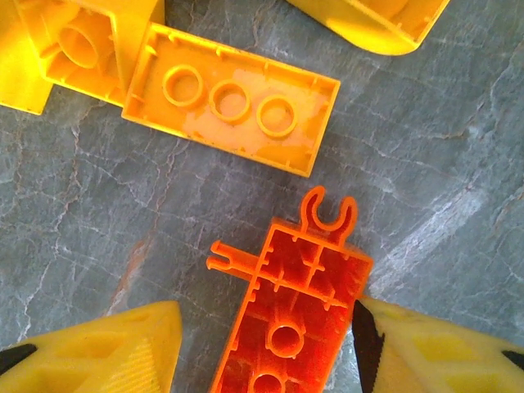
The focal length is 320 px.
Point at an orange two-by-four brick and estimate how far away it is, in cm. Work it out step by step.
Position in the image: (254, 106)
Edges: (135, 69), (324, 129)
Span in pixels = sqrt((324 - 135)^2 + (129 - 69)^2) = 198 px
True span: about 6.3 cm
Distance = focal length * true span / span in pixels = 320 * 6.3 / 198 = 10.2 cm
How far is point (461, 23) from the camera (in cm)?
11.0
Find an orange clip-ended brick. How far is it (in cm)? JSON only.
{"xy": [306, 277], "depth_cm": 9.5}
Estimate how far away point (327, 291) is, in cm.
9.5
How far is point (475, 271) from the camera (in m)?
0.11
